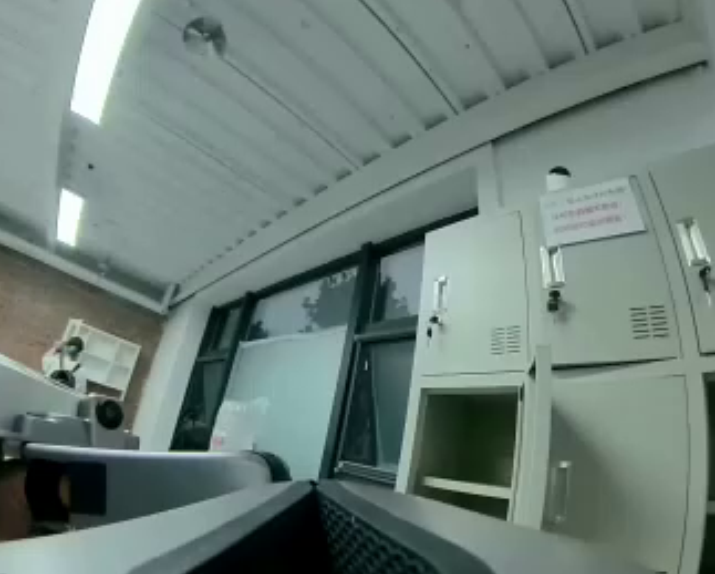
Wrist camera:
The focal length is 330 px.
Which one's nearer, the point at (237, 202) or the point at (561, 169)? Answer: Pretty sure it's the point at (561, 169).
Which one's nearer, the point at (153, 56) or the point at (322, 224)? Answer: Pretty sure it's the point at (153, 56).
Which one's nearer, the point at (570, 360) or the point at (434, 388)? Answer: Pretty sure it's the point at (570, 360).
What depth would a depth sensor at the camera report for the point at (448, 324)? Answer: Somewhere near 32.0in.
